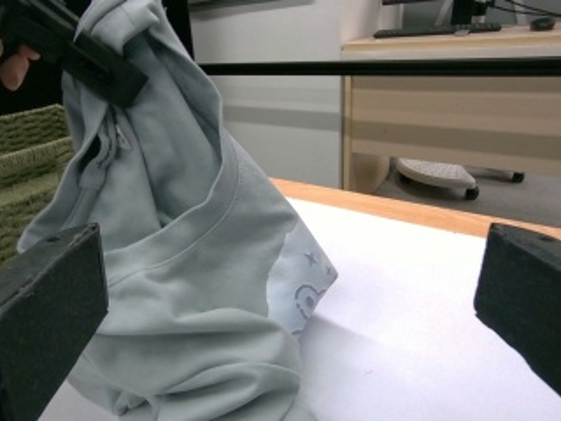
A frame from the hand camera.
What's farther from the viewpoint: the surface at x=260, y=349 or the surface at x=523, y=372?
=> surface at x=523, y=372
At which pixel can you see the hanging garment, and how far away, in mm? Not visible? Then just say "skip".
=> x=174, y=264, 208mm
